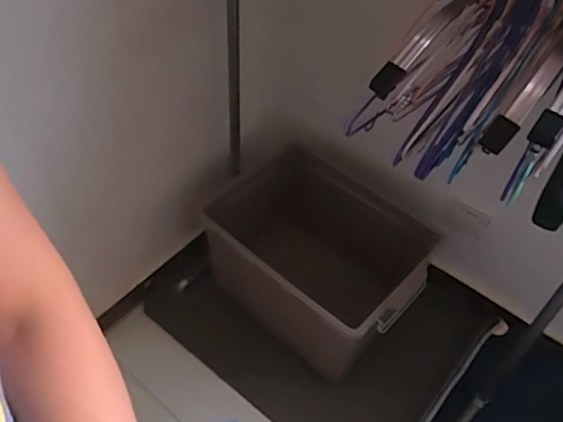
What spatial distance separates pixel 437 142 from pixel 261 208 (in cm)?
68.1

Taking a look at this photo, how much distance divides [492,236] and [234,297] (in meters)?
0.652

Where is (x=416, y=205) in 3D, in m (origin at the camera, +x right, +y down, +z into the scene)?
(0.342, -0.013, 1.342)

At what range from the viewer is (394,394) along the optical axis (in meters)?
1.225

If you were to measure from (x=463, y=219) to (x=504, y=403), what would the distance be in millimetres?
443

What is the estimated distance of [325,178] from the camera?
4.469 feet

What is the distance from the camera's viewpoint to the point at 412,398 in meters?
1.222

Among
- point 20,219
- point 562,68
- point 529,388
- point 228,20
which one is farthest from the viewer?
point 529,388

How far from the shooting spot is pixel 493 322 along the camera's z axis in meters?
1.345

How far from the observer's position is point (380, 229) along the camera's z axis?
4.281ft

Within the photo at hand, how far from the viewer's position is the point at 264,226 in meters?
1.372

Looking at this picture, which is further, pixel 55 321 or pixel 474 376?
pixel 474 376

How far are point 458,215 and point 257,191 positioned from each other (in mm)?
499

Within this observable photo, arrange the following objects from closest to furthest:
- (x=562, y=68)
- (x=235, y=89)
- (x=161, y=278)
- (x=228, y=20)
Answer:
(x=562, y=68) < (x=228, y=20) < (x=235, y=89) < (x=161, y=278)

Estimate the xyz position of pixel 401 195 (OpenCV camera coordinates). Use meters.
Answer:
(0.308, -0.039, 1.358)

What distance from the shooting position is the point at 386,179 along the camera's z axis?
4.440ft

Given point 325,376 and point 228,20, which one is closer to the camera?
point 228,20

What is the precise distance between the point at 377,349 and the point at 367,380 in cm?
7.7

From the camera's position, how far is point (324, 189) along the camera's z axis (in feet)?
4.456

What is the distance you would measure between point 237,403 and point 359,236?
0.500 meters

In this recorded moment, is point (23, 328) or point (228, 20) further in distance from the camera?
point (228, 20)

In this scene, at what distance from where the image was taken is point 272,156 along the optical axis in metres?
1.323

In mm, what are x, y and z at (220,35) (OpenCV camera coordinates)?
(-119, -342, 1035)
